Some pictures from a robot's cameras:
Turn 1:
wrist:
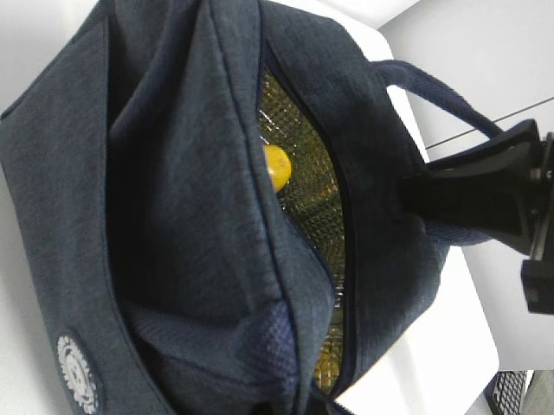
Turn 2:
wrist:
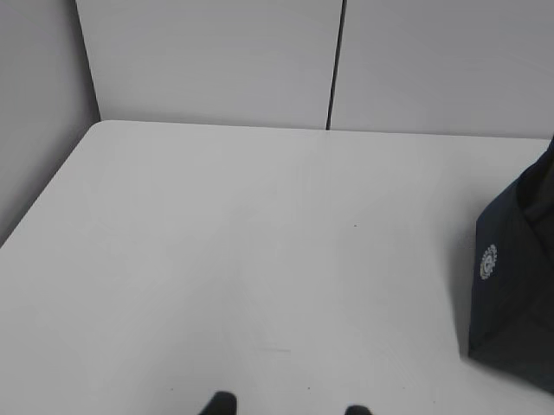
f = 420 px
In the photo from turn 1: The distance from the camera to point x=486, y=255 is 25.8 inches.
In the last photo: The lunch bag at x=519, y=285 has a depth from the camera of 12.4 inches.
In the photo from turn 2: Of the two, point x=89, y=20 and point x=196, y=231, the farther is point x=89, y=20.
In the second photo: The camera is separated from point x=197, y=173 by 20.5 inches.
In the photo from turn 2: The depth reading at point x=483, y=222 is 17.7 inches.
